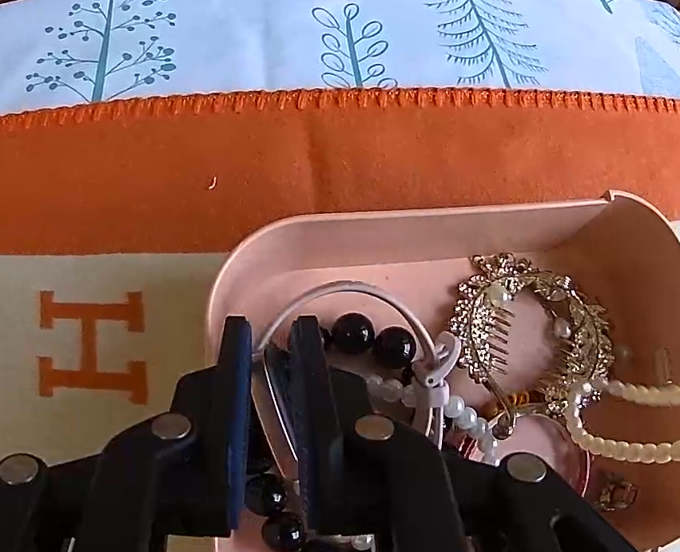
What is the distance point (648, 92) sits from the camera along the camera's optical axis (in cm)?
24.7

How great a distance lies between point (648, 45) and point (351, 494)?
343mm

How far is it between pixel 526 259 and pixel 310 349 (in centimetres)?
12.7

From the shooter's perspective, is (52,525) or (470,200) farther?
(470,200)

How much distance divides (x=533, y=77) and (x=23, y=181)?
0.863 ft

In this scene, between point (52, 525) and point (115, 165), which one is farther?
point (115, 165)

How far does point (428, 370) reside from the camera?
6.40 inches

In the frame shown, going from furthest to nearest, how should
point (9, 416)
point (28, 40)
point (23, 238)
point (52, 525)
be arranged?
point (28, 40)
point (23, 238)
point (9, 416)
point (52, 525)

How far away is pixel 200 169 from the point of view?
19.7cm

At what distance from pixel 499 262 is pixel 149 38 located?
0.662 feet

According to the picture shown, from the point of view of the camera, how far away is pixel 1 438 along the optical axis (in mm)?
153

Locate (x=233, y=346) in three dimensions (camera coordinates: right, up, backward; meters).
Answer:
(-0.022, -0.015, -0.104)

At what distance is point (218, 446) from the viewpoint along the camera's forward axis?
7.5 centimetres

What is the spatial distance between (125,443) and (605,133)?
0.847 ft

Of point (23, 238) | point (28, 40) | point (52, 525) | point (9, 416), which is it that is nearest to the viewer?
point (52, 525)

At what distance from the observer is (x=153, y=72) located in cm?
21.2

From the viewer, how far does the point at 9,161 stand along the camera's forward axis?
0.613ft

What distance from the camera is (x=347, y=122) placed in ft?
0.69

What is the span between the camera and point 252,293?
0.17 m

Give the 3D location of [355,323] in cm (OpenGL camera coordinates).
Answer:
(0.6, -1.6, -17.1)

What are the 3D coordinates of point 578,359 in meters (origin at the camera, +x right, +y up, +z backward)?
(0.096, -0.035, -0.179)

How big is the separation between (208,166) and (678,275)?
0.20 m

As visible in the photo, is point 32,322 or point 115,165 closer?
point 32,322
